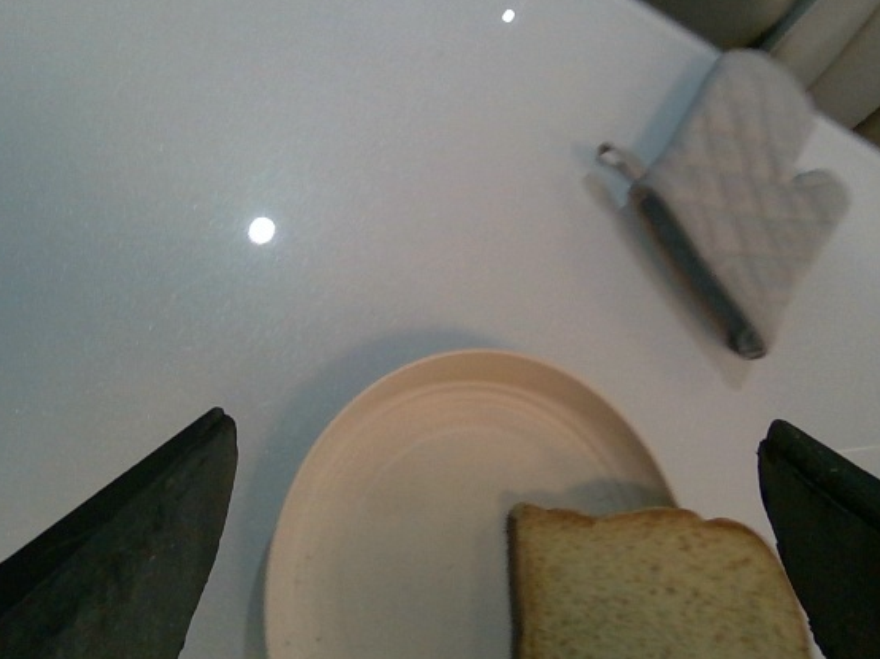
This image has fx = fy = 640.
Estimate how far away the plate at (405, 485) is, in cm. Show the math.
True size ~ 12.2 cm
Edges: (327, 427), (509, 607)
Size in pixels = sqrt((509 - 327)**2 + (607 - 427)**2) = 256 px
Depth = focal length * true size / size in pixels = 640 * 12.2 / 256 = 30.5 cm
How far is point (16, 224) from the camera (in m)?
0.300
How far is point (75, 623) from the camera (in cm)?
6.4
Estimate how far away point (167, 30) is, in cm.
37.4
